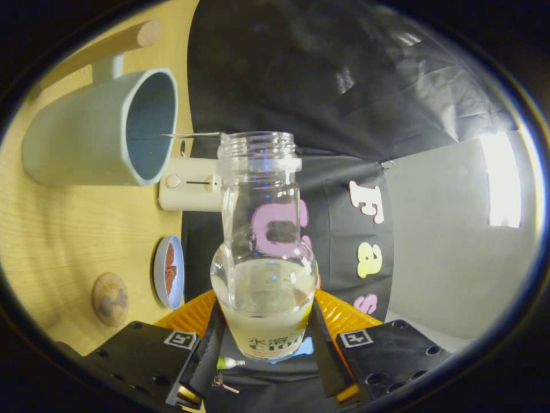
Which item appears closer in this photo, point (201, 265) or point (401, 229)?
point (201, 265)

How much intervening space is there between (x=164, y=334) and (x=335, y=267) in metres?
1.10

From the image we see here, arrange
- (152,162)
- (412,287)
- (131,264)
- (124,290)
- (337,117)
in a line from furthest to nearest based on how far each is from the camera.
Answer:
(412,287) > (337,117) > (131,264) > (124,290) > (152,162)

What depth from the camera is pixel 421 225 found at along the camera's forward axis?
129.3 centimetres

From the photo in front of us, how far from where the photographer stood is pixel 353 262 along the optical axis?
3.539 feet

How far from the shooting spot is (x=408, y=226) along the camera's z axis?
1.41 meters

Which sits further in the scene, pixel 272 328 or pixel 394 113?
pixel 394 113

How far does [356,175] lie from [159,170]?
1.54 m

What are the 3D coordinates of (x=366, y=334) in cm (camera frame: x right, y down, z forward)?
(4.4, 6.8, 6.0)

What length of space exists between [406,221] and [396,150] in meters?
0.73

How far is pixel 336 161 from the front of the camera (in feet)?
4.60

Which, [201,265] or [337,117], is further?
[337,117]

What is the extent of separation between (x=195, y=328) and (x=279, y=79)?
36.73 inches

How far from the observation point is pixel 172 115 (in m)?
0.13

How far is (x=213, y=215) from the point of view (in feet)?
2.82

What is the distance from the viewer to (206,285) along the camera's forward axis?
29.08 inches

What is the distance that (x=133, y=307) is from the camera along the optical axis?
20.4 cm

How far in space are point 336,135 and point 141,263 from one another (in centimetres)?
131.2

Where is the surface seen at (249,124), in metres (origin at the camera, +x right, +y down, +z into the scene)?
(-0.146, -0.555, 1.008)

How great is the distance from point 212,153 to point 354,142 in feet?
3.33

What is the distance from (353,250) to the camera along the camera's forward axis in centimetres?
111.2

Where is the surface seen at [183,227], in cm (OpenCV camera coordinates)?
(-42.7, 10.8, 79.7)

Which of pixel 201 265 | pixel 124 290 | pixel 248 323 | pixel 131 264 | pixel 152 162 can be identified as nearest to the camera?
pixel 248 323
